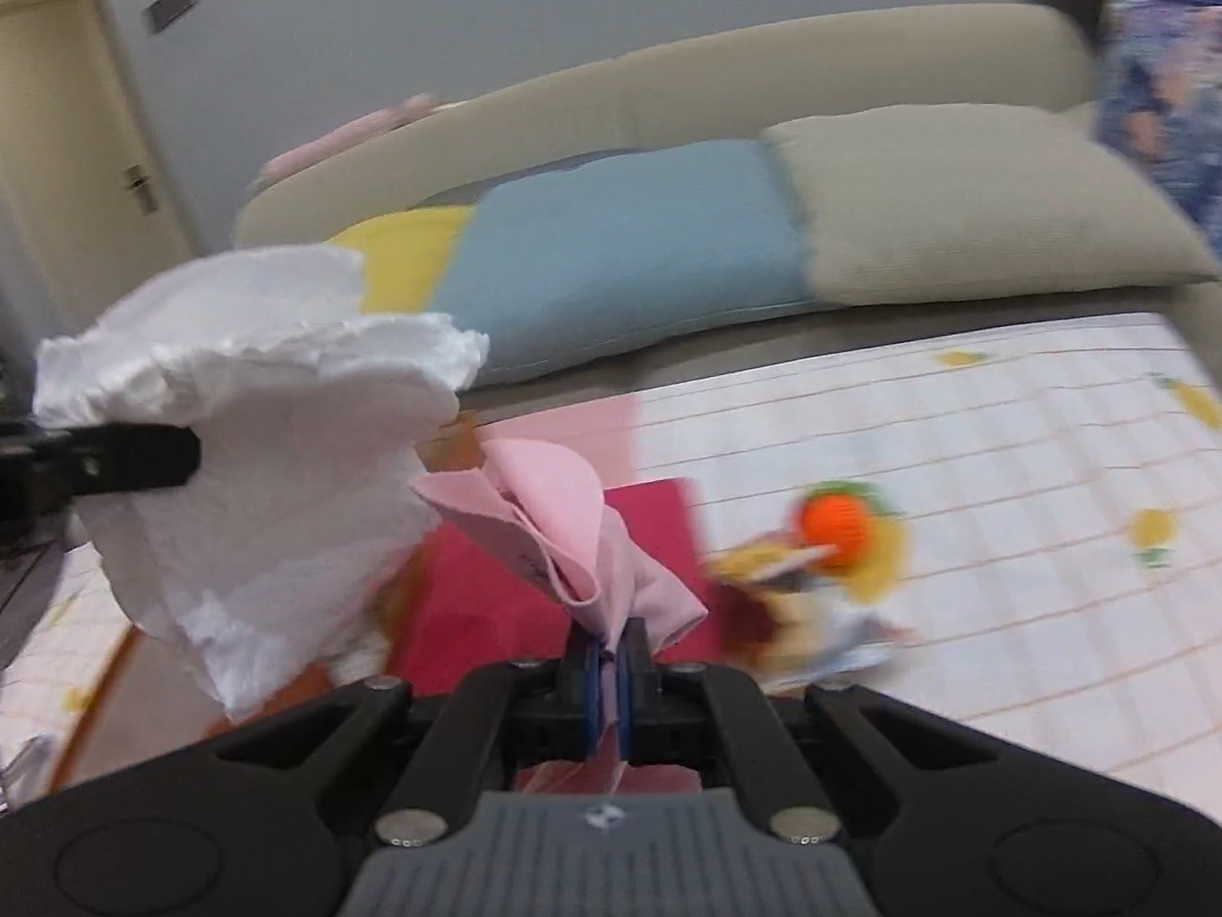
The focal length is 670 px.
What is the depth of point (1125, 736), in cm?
22.7
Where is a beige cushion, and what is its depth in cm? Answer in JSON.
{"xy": [926, 204], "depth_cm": 52.7}
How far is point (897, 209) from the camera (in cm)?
53.7
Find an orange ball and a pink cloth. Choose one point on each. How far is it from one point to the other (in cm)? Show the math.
Orange ball: at (832, 519), depth ≈ 35.9 cm
Pink cloth: at (538, 507), depth ≈ 12.8 cm
Difference across the image ≈ 13.9 cm
Depth difference = 35.9 - 12.8 = 23.1 cm
Distance = sqrt(difference across the image^2 + depth difference^2) = sqrt(13.9^2 + 23.1^2) = 27.0 cm
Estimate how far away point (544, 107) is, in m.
1.145
